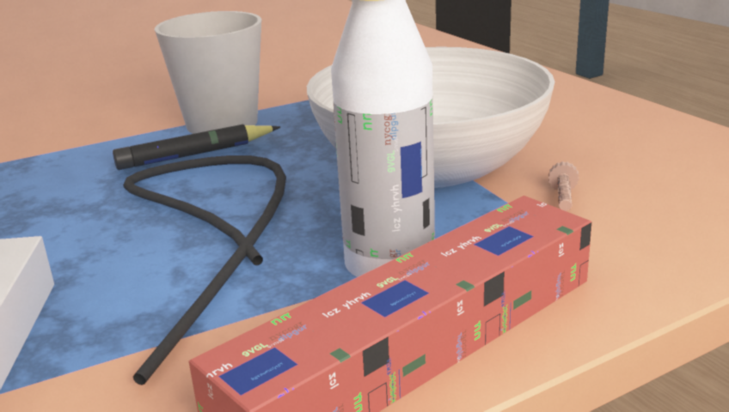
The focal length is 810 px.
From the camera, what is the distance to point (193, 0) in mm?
1118

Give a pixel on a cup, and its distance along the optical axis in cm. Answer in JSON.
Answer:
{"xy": [213, 67], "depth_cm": 61.4}

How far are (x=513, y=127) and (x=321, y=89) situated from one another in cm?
14.9

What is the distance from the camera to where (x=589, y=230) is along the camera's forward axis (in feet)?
1.359

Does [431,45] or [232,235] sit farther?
[431,45]

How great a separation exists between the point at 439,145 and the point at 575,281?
11.6cm

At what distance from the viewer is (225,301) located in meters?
0.431

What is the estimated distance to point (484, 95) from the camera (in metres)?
0.606

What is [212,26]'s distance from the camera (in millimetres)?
674

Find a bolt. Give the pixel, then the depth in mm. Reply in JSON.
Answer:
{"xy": [564, 182], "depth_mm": 510}

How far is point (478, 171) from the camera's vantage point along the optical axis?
0.513 meters

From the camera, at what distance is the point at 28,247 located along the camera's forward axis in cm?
42.8

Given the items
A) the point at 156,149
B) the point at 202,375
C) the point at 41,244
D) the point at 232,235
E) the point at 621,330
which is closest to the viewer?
the point at 202,375

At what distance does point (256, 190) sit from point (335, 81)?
0.170 m

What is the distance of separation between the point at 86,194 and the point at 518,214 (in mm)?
305

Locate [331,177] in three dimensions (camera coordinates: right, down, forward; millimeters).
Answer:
(-23, -20, 567)

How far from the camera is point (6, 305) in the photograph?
1.267 ft

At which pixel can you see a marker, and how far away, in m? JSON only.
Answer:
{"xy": [187, 145], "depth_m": 0.605}

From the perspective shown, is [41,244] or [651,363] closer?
[651,363]

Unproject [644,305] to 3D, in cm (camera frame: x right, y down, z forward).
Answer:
(14.0, 5.0, 40.8)
